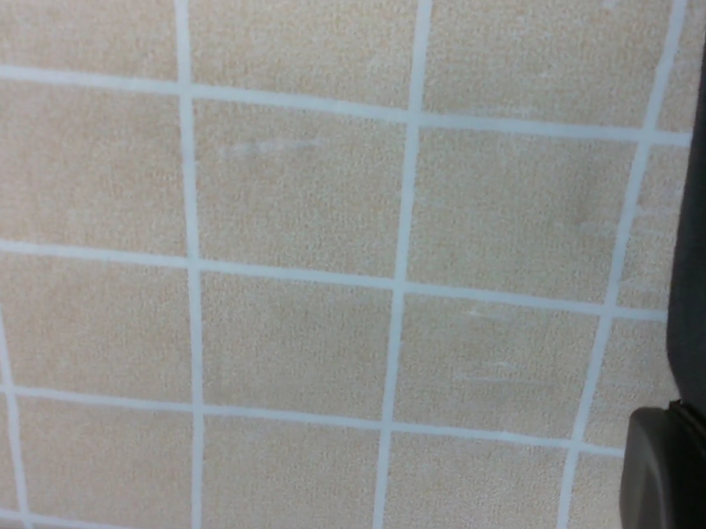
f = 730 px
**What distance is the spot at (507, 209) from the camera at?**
16.6 cm

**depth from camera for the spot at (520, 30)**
14.9 cm

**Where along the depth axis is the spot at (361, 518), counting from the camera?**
20.9 cm

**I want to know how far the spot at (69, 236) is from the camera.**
18.2 cm

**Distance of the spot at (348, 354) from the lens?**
18.7 cm

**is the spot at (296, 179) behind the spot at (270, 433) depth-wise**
no

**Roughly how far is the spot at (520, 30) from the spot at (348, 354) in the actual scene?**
8.8 cm

